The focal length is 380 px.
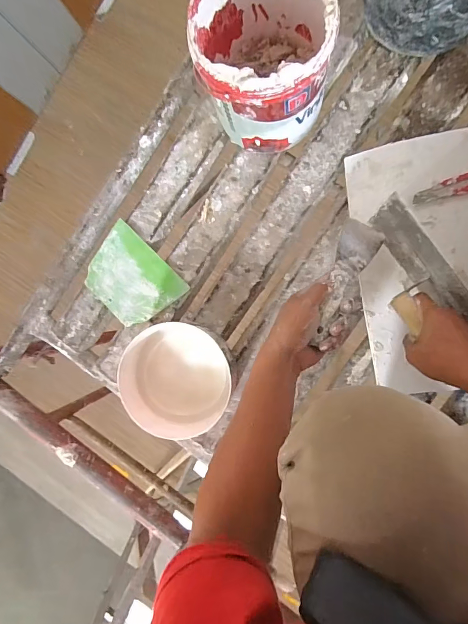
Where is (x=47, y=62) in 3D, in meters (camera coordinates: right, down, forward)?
(-1.002, -1.339, 2.034)

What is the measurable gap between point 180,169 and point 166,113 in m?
0.10

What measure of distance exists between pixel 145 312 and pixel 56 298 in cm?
17.2

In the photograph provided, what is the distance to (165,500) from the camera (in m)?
0.72

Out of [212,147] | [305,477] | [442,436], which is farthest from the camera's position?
[212,147]

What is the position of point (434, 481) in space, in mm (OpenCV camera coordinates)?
(121, 102, 230)

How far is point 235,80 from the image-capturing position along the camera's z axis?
43.8 cm

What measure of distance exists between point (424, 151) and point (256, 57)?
0.969 feet

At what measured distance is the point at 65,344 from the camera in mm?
661

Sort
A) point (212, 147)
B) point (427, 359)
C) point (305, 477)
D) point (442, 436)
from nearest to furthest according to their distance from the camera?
point (442, 436), point (305, 477), point (427, 359), point (212, 147)

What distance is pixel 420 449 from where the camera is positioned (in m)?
0.24

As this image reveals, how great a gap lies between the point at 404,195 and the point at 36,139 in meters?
2.35

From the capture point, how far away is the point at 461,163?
557 mm

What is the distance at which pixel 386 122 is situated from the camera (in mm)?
601

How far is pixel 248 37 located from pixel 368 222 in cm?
33.5

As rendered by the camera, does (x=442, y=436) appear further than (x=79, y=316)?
No

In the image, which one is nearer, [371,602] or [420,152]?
[371,602]

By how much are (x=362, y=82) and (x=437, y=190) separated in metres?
0.21

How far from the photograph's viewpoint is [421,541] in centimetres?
22.6

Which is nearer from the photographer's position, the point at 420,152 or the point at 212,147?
the point at 420,152

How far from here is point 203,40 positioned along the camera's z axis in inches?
19.95

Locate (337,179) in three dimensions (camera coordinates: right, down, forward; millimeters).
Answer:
(171, -219, 626)

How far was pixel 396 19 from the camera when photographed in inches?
20.29
